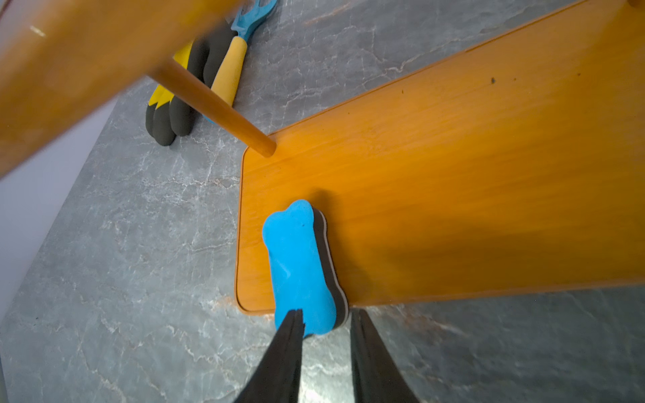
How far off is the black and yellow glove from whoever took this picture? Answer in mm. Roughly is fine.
270
